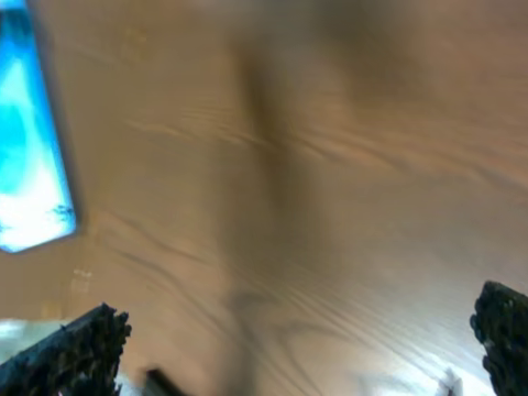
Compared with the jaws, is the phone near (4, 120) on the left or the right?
The answer is left.

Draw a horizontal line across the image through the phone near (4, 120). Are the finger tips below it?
Yes.

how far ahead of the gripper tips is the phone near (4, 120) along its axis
Around 11.2 cm to go.

